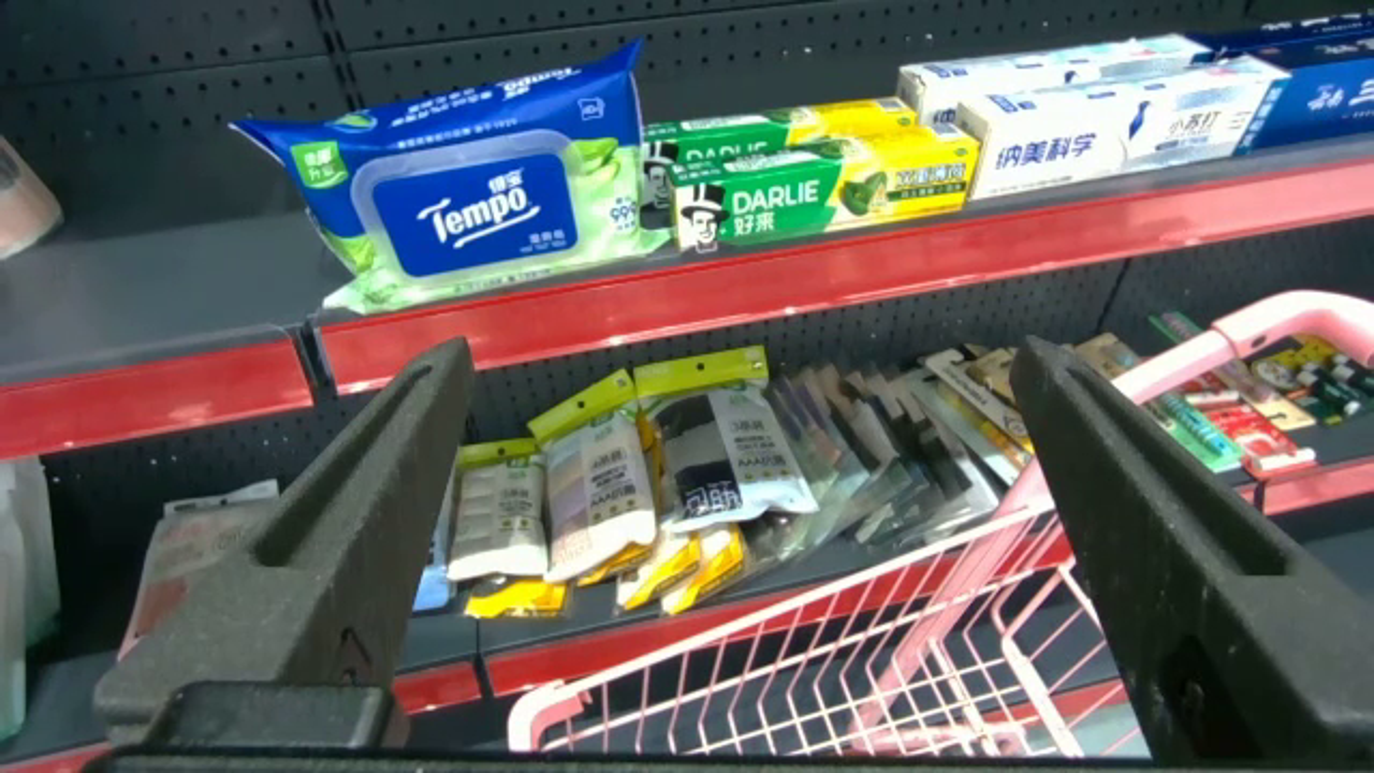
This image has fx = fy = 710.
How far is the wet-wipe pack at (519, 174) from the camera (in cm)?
36.9
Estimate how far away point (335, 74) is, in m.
0.574
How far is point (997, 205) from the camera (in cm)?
47.3
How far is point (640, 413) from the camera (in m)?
0.820
